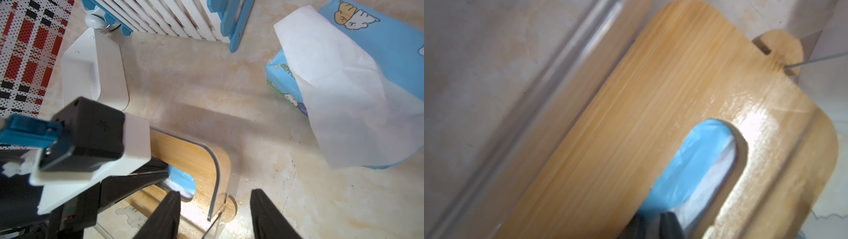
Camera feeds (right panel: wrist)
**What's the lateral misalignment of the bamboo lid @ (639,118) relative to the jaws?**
left by 0.4 cm

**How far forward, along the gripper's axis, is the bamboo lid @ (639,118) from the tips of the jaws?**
1.2 cm

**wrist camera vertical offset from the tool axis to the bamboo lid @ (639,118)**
up by 4.6 cm

